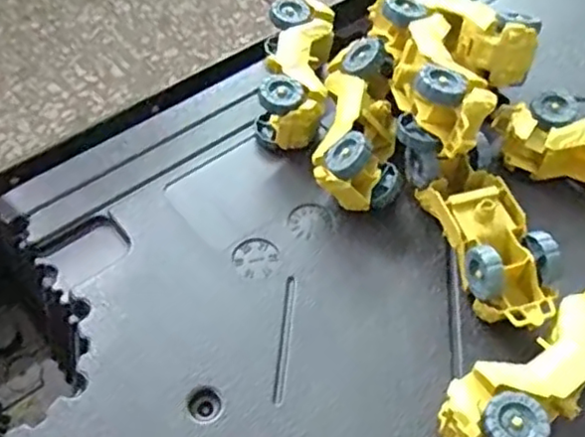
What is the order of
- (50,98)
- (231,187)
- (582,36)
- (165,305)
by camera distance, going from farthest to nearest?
1. (50,98)
2. (582,36)
3. (231,187)
4. (165,305)

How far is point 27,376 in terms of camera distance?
2.021ft

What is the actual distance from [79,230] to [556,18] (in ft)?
1.819

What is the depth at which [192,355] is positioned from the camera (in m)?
0.487

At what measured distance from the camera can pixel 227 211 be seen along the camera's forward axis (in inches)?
22.05

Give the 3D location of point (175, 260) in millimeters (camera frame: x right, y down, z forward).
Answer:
(-95, 34, 532)

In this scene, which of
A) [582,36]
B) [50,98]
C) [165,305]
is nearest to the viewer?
[165,305]

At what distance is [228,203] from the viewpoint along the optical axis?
0.566 meters

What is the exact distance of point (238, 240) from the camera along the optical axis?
1.777ft

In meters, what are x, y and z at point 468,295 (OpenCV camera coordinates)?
(0.137, 0.060, 0.509)

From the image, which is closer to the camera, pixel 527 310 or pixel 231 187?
pixel 527 310

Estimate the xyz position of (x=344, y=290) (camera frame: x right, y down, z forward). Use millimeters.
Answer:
(41, 57, 514)

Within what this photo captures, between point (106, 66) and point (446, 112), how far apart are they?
1.771 feet

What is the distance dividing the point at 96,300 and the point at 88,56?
49.2cm

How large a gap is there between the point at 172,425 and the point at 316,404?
0.102 meters

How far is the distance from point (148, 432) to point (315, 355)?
0.425 ft

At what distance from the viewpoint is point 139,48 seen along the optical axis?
2.932 ft

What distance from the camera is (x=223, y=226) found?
0.550 metres

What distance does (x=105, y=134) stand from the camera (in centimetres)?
61.2

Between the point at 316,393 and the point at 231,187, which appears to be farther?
the point at 231,187

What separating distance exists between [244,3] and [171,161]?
0.442 metres

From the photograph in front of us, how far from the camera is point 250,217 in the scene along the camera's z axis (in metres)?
0.556

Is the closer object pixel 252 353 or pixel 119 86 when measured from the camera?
pixel 252 353
